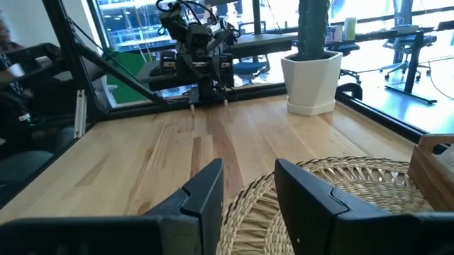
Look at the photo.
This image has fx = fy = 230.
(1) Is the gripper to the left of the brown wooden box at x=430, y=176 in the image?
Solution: Yes.
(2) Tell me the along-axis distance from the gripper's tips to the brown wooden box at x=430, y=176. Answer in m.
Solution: About 0.147 m.
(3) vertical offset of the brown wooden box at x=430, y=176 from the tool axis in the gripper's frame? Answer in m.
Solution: 0.098 m down.
